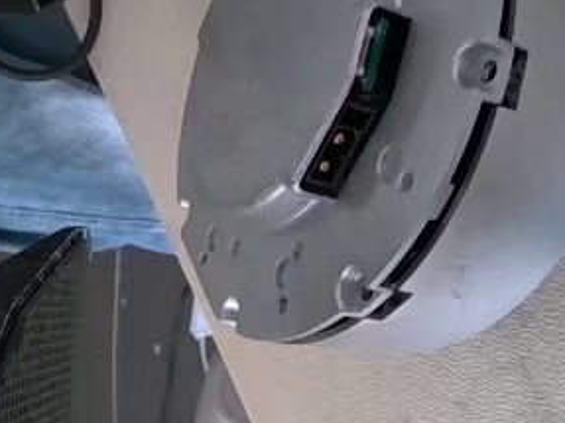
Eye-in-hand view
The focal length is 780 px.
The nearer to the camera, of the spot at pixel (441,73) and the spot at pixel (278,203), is the spot at pixel (441,73).
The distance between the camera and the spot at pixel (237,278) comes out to 14 cm.
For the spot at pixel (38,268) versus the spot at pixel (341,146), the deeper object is the spot at pixel (341,146).
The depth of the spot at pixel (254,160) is 14 cm.
